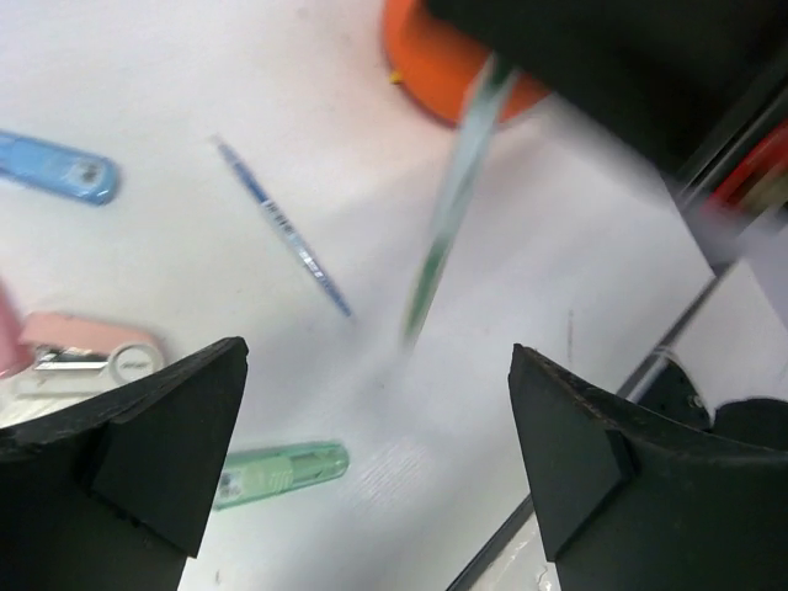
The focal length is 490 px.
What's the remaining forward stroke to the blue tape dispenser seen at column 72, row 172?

Roughly 13.6 cm.

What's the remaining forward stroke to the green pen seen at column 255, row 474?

Roughly 1.6 cm.

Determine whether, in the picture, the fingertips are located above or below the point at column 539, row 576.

Above.

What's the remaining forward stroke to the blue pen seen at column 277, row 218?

Roughly 16.2 cm.

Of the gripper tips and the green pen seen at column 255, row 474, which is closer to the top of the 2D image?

The gripper tips.

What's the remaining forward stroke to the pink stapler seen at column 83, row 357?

Roughly 4.6 cm.

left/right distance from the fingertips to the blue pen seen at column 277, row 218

7.2 cm left.

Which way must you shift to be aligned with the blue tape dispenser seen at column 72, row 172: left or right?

Left.

